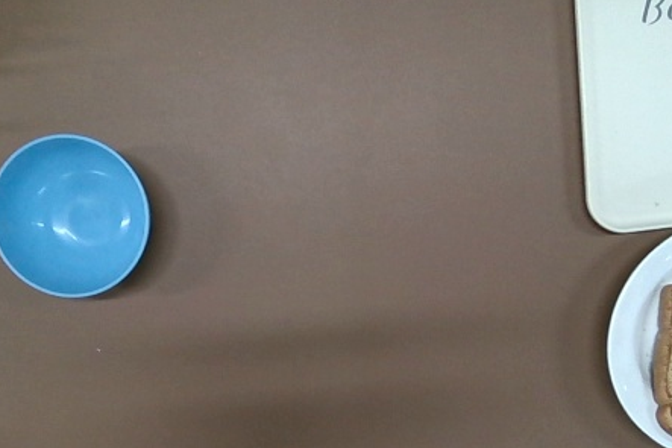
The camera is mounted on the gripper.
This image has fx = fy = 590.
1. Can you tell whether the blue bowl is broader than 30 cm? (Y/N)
N
